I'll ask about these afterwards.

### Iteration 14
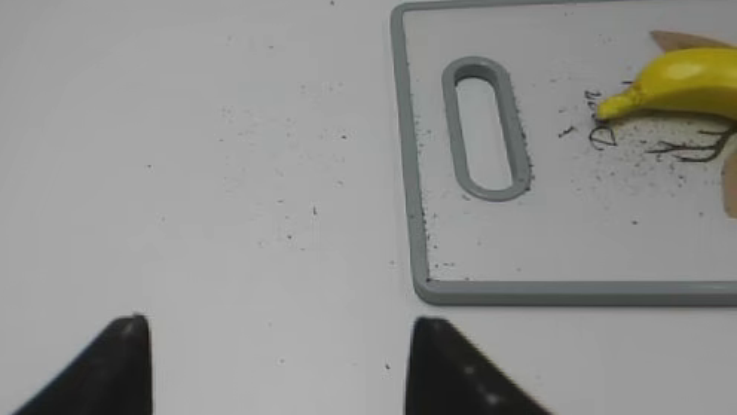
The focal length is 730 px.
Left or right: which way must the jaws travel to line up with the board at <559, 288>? right

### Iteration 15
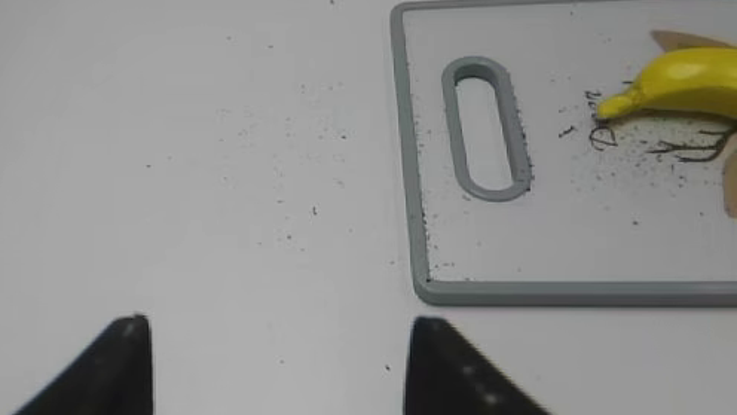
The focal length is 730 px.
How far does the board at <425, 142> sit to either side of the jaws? right 89 mm

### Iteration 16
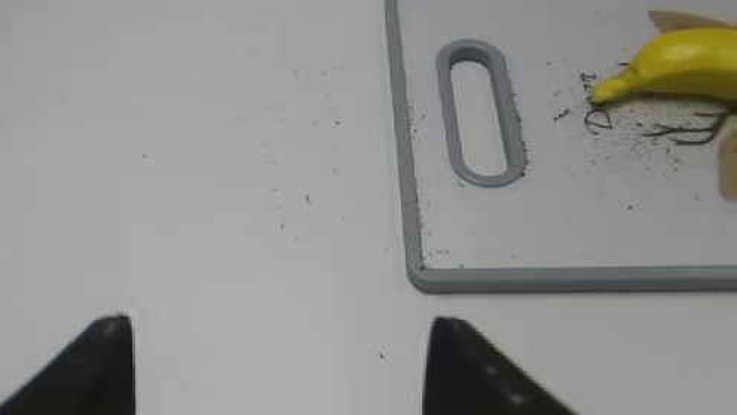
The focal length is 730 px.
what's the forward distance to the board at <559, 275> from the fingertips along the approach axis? approximately 217 mm

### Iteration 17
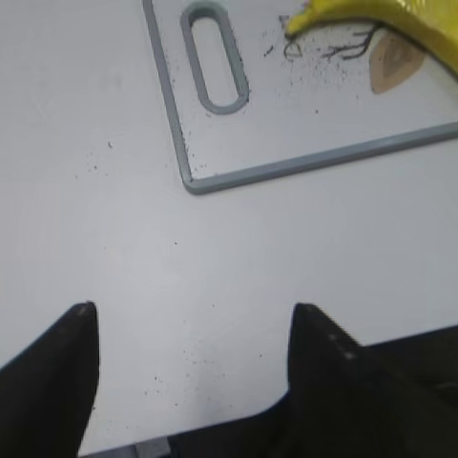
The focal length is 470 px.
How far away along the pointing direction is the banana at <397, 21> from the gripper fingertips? approximately 298 mm

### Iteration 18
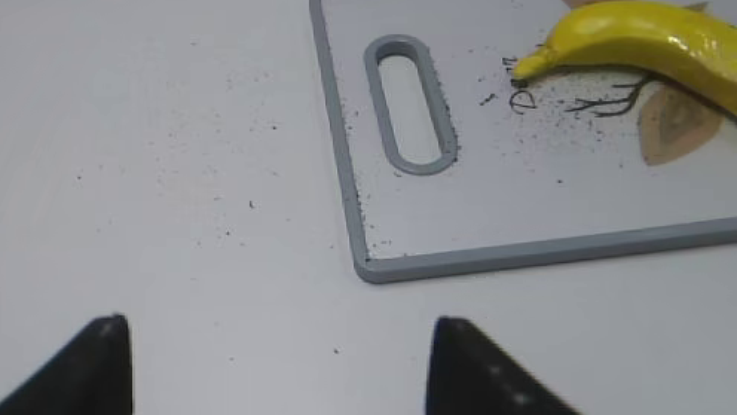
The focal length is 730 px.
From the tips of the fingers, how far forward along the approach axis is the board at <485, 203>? approximately 255 mm
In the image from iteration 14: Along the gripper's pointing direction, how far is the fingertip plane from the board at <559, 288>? approximately 218 mm
